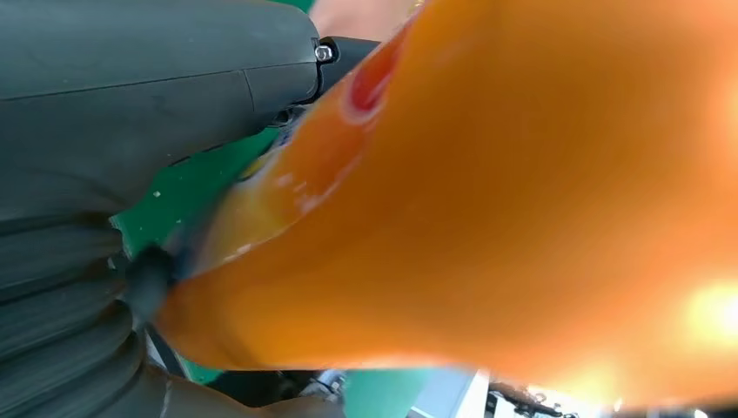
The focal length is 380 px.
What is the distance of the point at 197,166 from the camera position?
279 millimetres

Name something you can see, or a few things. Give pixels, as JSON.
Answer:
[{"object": "bottle", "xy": [522, 219]}]

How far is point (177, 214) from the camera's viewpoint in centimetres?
27.1
